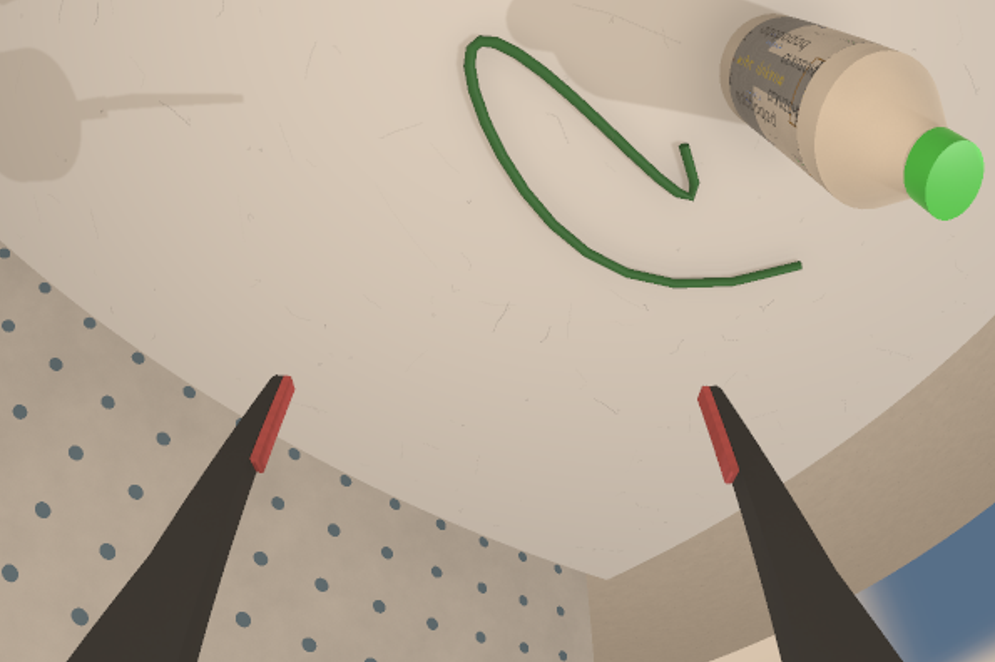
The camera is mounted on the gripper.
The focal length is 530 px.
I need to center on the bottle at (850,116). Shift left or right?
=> right
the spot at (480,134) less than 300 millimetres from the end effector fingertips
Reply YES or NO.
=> YES
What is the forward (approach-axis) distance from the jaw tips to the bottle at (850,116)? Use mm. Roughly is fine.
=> 87 millimetres
